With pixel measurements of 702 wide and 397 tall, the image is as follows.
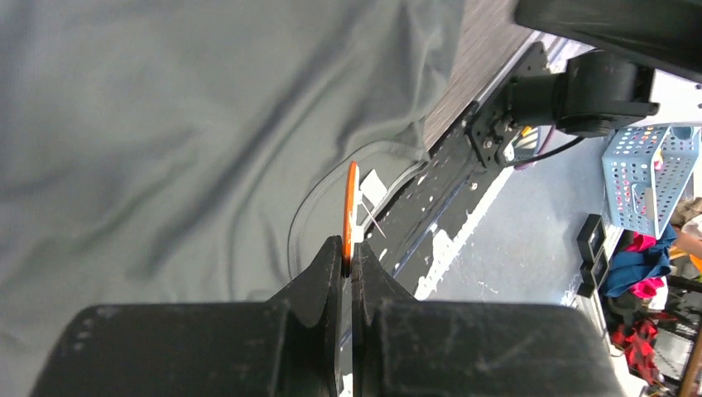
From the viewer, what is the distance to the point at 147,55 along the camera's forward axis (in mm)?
223

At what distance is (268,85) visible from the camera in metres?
0.273

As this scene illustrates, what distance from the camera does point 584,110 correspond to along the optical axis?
1.228ft

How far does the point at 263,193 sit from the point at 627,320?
1.237 m

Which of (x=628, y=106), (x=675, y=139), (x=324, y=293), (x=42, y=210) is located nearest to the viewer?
(x=324, y=293)

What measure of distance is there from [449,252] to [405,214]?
3.84 inches

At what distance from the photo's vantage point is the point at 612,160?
0.690 metres

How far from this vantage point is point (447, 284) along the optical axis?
448 mm

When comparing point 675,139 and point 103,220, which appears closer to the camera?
point 103,220

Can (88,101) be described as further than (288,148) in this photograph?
No

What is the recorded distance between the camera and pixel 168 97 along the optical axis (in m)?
0.233

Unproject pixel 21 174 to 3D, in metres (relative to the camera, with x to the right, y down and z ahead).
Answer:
(-0.180, -0.013, 0.194)

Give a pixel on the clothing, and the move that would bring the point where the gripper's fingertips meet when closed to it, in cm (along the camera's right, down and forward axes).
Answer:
(165,123), offset (-11.9, -6.8, 8.4)

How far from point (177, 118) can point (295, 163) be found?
94 millimetres

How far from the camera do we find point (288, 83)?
11.10 inches

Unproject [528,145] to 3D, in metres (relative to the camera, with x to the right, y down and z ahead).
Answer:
(0.258, -0.079, 0.517)

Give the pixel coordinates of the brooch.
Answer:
[351, 198]

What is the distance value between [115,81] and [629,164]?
81.0 cm

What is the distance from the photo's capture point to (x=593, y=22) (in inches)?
5.77
